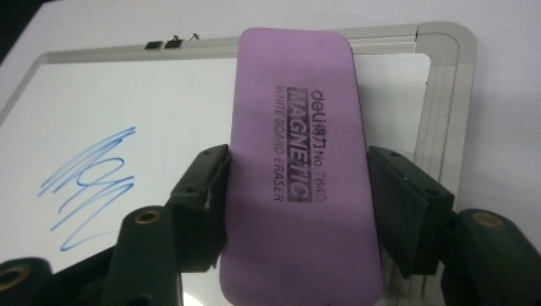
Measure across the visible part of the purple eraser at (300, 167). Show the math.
Actual size ≈ 4.4 cm
Edges: (230, 167), (366, 167)
Size in pixels = 366 - 230 = 136 px
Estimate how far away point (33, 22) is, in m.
0.449
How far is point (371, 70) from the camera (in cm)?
14.3
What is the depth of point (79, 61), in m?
0.293
